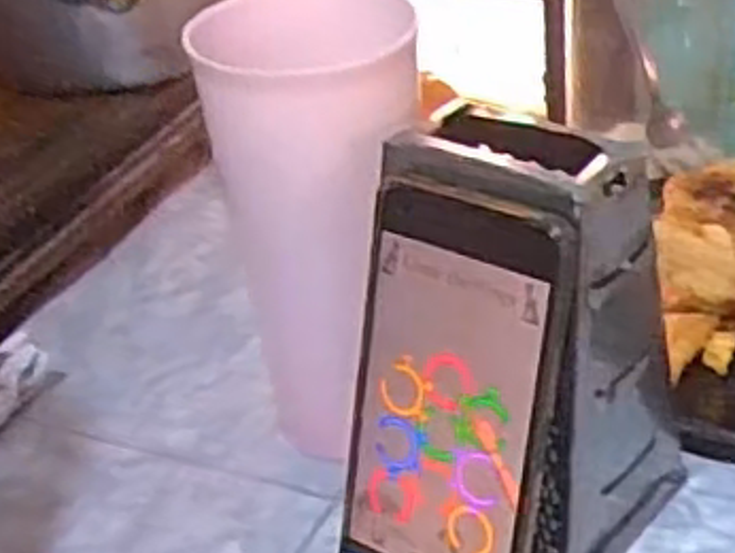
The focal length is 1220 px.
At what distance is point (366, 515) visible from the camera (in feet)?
1.536

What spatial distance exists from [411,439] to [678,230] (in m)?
0.211

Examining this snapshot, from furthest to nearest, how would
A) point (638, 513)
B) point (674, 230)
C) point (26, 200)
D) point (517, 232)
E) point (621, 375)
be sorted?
point (26, 200), point (674, 230), point (638, 513), point (621, 375), point (517, 232)

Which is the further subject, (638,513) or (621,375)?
(638,513)

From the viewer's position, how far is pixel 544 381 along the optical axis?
16.14 inches

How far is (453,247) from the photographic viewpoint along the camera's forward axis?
0.416m

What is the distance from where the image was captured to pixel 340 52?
0.447 metres

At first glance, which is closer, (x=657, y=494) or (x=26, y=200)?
(x=657, y=494)

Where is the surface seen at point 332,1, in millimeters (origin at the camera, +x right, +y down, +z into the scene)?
(-13, -106, 469)

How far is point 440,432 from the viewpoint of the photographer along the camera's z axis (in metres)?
0.437

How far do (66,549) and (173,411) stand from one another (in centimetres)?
8.4

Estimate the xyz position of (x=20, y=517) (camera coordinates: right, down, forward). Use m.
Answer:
(-0.153, 0.106, 0.549)

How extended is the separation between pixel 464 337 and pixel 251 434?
174mm

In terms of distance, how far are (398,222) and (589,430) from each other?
0.336 ft

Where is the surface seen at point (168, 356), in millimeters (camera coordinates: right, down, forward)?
(-101, 40, 628)

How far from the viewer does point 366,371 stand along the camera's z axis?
45.4 centimetres

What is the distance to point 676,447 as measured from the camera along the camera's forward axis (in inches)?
19.72

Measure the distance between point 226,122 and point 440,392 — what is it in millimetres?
128

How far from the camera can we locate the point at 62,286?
66.4cm

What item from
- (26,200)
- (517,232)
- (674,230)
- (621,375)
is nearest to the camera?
(517,232)

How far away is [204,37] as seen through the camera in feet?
1.509

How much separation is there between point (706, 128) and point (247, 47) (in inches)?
13.44

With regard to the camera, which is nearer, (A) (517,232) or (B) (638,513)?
(A) (517,232)
